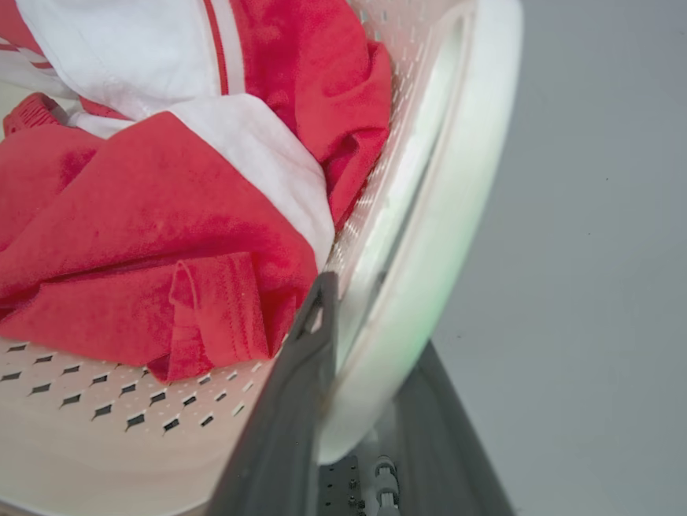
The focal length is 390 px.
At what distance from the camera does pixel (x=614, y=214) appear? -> I'd estimate 12.7 inches.
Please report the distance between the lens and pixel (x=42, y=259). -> Around 6.4 inches.
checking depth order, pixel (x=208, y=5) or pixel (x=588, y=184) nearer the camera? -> I'd say pixel (x=208, y=5).
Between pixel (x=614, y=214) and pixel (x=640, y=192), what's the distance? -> Around 1.1 inches.
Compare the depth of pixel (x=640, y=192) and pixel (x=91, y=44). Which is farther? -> That's pixel (x=640, y=192).
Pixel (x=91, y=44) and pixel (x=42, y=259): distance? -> Around 4.8 inches, point to point.
